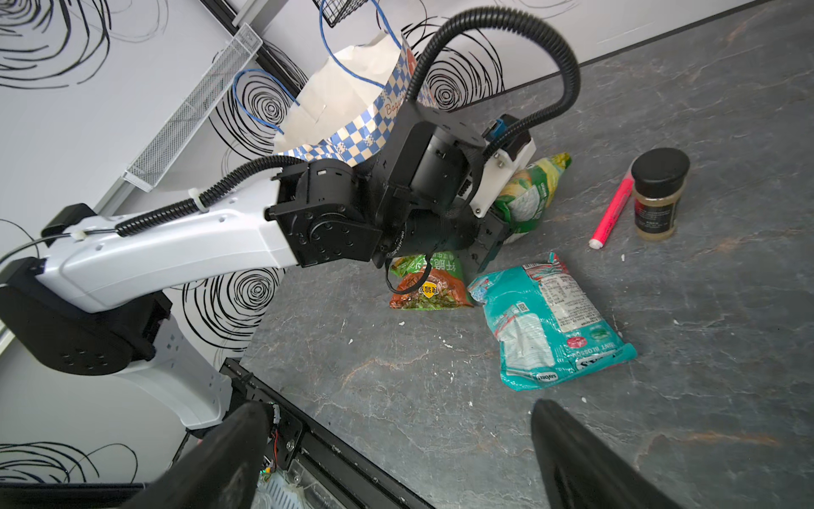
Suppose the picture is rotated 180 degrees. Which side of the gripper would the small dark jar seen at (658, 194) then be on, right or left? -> left
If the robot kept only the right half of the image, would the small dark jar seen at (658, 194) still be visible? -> yes
